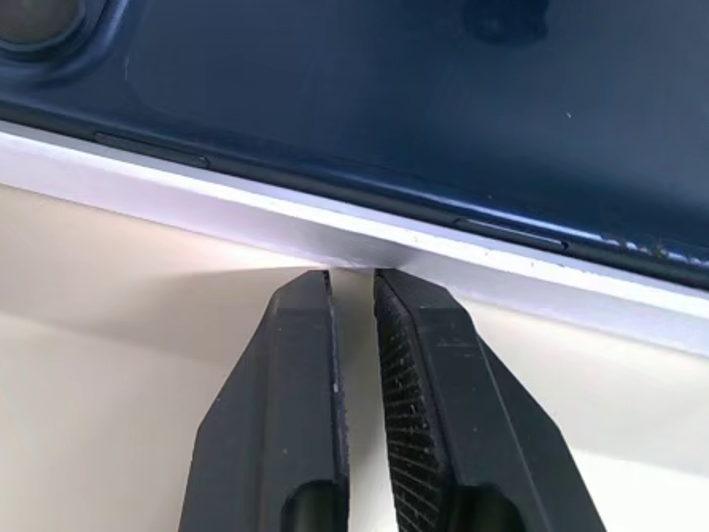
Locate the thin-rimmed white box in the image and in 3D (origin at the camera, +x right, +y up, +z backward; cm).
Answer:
[24, 161], at (-4.8, 1.5, -8.7)

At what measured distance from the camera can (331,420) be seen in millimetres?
64

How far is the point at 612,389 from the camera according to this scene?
0.108 metres

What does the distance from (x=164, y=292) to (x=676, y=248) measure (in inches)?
3.03

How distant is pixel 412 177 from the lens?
89 millimetres

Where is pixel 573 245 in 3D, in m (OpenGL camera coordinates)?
(0.031, 0.003, -0.092)

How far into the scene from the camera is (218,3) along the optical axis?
9.3 cm

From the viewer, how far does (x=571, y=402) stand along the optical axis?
106mm

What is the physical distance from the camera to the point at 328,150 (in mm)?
88

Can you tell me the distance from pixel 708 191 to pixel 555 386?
1.48 inches

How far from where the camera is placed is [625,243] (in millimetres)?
92

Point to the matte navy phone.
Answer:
[420,56]

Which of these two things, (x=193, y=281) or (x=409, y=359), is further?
(x=193, y=281)

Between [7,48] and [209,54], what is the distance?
0.094ft

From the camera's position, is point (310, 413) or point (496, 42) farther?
point (496, 42)

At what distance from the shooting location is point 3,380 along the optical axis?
9.2 cm

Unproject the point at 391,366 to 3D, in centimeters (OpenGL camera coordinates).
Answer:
(0.5, -1.3, -8.4)

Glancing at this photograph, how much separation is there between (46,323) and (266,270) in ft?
0.118
